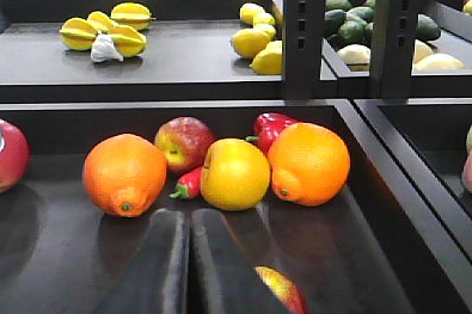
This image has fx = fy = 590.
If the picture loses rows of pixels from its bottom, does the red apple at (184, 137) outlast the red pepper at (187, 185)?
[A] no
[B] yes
B
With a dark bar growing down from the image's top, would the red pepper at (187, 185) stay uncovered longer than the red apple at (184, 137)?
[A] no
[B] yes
B
